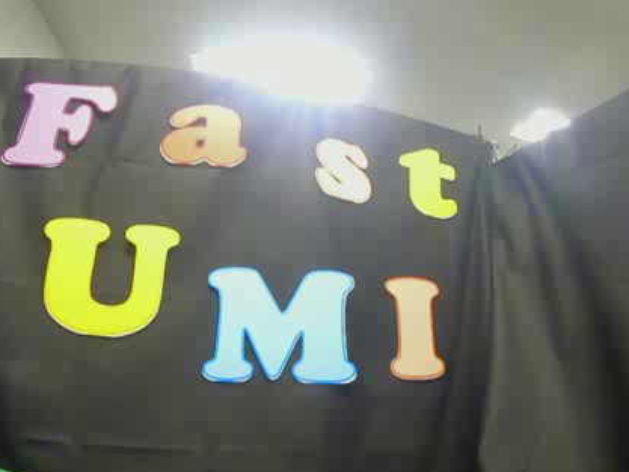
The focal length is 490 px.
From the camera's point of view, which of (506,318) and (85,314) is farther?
(506,318)

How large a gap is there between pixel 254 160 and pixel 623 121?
40.62 inches

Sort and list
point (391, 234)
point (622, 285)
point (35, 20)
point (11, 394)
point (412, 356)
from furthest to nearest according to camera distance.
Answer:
point (35, 20) → point (391, 234) → point (412, 356) → point (622, 285) → point (11, 394)

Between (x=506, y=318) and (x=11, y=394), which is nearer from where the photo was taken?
(x=11, y=394)

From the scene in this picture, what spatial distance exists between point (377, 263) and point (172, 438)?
72.0cm

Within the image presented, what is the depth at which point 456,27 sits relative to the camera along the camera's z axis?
2507mm

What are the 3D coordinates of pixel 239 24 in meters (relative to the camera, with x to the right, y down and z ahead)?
(-0.389, -1.438, 2.621)

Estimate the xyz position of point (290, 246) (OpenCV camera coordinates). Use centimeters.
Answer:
(-6.0, 2.9, 124.6)

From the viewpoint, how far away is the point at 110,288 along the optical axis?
1.076 m

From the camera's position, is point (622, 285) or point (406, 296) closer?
point (622, 285)

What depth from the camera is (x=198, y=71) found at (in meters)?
1.475

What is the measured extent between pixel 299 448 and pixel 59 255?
2.539 ft

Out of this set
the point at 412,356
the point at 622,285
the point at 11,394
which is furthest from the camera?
the point at 412,356

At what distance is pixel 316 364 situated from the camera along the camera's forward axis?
111.4 cm

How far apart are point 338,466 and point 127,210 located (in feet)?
2.924

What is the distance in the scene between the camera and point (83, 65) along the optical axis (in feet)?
4.379

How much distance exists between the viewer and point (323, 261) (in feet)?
4.110

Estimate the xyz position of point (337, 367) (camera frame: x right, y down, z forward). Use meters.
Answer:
(0.056, 0.352, 1.128)

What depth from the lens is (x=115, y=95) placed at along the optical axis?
132.8 cm

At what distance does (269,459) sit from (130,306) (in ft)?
1.684

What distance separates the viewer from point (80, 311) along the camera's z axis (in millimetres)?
1023

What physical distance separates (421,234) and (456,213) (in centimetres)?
17.9

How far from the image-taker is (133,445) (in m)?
0.913
